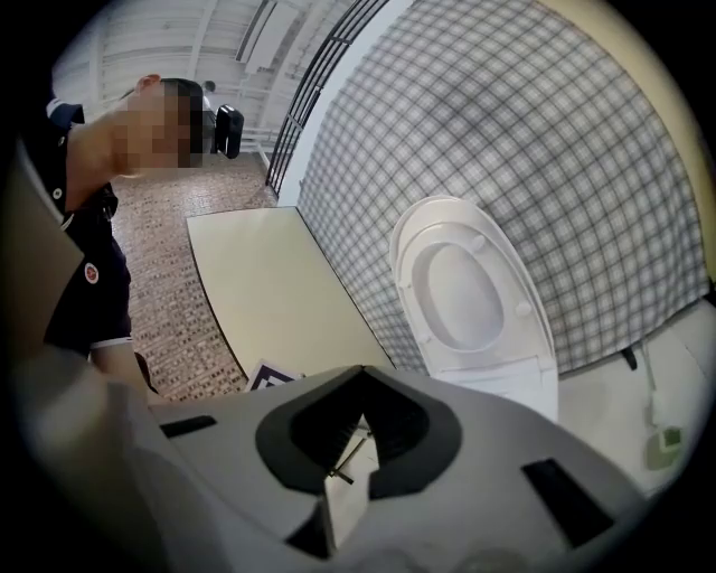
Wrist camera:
Query: distance from the spot at pixel x=263, y=292 to the spot at pixel x=298, y=304 in centimeters? No need to be exact. Answer in JSON.
Result: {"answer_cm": 23}
Query: In this picture, how far from the camera is the spot at pixel x=403, y=289 in centimeters? No need to be exact. Answer in JSON.
Result: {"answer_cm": 52}
Query: What's the depth of the spot at pixel x=298, y=304 in this frame in centimeters? No need to be exact. Answer in JSON.
Result: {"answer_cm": 104}
Query: Between the spot at pixel x=227, y=175 and the spot at pixel x=263, y=292, which is further from where the shot was taken? Answer in JSON.
Result: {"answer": "spot at pixel x=227, y=175"}
Query: depth of the spot at pixel x=260, y=180
Use centimeters. No need to be exact. Answer in JSON.
Result: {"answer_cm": 306}
Query: The spot at pixel x=316, y=334 is how far from the camera in centimeters? No need to be exact. Answer in JSON.
Result: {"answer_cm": 103}
